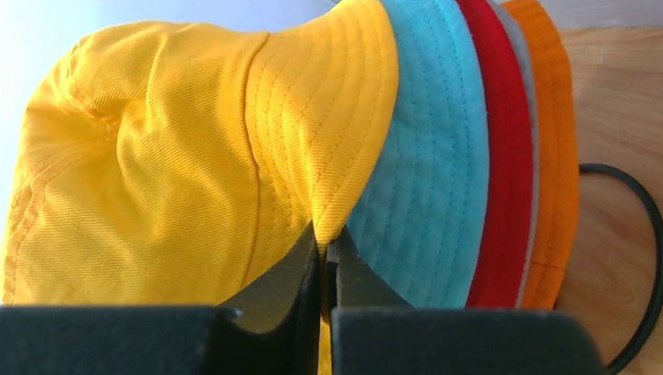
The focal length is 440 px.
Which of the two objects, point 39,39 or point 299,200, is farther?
point 39,39

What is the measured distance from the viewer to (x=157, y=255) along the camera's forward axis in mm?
157

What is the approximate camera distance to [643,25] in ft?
0.898

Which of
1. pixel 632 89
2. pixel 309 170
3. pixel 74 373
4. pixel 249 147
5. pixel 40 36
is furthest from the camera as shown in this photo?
pixel 40 36

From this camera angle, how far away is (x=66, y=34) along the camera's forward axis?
0.771 metres

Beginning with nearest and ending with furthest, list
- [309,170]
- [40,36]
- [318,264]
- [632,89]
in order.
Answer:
1. [318,264]
2. [309,170]
3. [632,89]
4. [40,36]

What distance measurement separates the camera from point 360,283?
0.091 metres

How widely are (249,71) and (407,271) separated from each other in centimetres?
8.4

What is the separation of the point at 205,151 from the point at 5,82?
0.852 meters

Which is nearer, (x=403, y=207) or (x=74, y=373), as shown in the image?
(x=74, y=373)

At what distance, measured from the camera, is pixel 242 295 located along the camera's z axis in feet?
0.279

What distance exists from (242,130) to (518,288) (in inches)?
4.18

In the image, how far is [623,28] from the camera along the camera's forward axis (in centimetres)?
29.1

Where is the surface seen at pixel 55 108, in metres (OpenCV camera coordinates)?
(-0.112, -0.032, 0.180)

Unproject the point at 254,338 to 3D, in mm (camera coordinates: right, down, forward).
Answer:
(-8, 15, 44)

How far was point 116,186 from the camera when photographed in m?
0.169

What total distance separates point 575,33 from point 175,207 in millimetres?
338

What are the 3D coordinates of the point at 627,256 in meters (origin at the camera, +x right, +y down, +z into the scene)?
(0.158, 0.037, 0.226)

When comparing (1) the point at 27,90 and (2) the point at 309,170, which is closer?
(2) the point at 309,170

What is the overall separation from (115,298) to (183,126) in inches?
2.55

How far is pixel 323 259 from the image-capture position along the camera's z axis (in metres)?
0.113

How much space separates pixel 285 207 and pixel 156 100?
60 millimetres

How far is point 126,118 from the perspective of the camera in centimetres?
17.2
